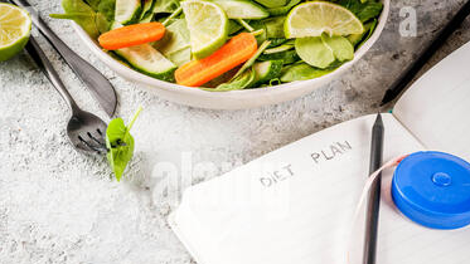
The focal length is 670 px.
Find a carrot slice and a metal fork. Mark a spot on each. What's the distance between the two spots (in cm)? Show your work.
Carrot slice: at (217, 62), depth ≈ 40.6 cm
Metal fork: at (80, 120), depth ≈ 42.7 cm
Difference across the image ≈ 9.3 cm
Depth difference = 42.7 − 40.6 = 2.1 cm
Straight-line distance = √(difference across the image² + depth difference²) = √(9.3² + 2.1²) = 9.5 cm
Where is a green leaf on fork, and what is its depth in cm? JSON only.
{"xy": [120, 145], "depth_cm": 40.1}
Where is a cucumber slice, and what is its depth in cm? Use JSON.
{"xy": [148, 60], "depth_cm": 41.0}
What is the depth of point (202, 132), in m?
0.433
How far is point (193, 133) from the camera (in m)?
0.433
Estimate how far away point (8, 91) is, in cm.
44.6
